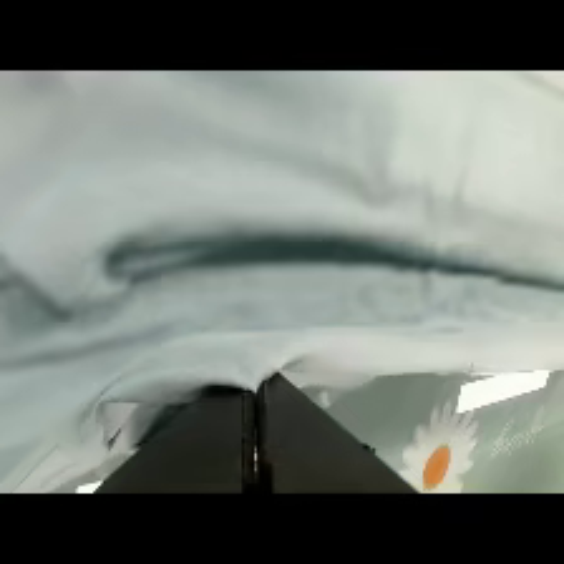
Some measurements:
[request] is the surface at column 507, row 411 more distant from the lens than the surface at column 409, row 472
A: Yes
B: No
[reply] A
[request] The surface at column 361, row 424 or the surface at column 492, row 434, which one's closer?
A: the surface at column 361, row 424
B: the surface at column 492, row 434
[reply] A
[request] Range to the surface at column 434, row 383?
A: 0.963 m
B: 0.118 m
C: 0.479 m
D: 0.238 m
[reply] C
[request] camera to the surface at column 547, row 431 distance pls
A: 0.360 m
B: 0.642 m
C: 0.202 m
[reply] B
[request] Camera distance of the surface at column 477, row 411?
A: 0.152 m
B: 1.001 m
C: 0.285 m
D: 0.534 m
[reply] D
